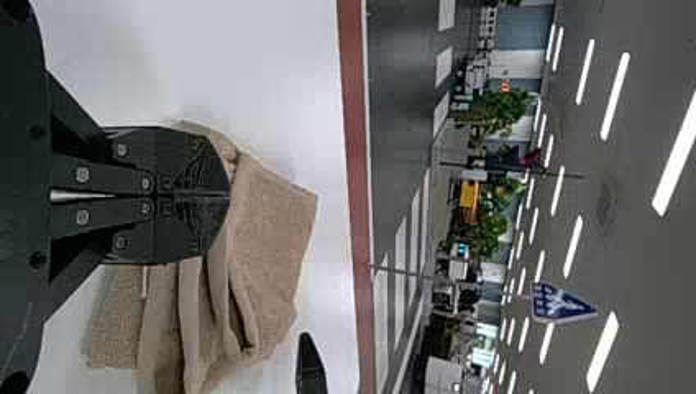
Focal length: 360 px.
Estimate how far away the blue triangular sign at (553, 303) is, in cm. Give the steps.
Real span ≈ 51.5 cm
Opposite edges: (530, 301), (595, 308)
Span in the image = √((595 - 530)² + (308 - 301)²) = 65 px
Depth = focal length · real span / span in the image = 360 · 51.5 / 65 = 285.2 cm
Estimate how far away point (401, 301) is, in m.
5.46
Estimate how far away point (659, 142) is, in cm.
374.4
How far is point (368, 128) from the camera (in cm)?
334.1
